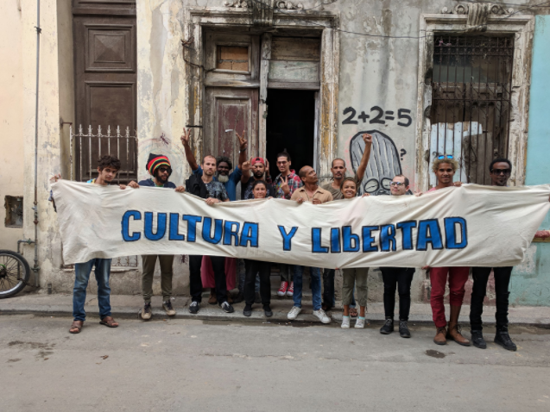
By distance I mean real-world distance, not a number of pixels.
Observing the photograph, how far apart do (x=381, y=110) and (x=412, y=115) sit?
19.0 inches

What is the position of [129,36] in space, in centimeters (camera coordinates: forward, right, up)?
(718, -237, 275)

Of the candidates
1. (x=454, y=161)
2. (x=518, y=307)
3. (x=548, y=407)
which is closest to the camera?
(x=548, y=407)

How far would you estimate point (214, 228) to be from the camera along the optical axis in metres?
5.44

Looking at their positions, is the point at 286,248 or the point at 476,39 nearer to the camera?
the point at 286,248

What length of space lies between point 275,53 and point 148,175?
2.77m

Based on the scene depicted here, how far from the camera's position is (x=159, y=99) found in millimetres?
6601

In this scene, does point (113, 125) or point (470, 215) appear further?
point (113, 125)

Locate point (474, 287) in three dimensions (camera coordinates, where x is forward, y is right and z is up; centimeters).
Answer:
(495, 224, -92)

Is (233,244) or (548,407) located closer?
(548,407)

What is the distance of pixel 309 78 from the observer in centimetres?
706

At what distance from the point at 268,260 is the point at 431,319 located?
7.42 ft

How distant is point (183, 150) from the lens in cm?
663

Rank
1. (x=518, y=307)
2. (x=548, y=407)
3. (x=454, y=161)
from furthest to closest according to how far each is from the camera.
(x=518, y=307) → (x=454, y=161) → (x=548, y=407)

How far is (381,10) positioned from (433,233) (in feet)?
11.7

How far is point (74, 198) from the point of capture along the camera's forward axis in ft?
17.2

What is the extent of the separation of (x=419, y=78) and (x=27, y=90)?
588 centimetres

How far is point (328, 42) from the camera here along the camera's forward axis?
6.64m

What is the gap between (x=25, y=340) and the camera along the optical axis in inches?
187

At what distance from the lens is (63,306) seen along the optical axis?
5.91 meters

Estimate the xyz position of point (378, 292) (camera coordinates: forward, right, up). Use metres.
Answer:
(6.64, 1.56, -1.31)

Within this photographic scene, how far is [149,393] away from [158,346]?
106 cm

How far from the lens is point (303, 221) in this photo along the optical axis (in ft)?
17.6
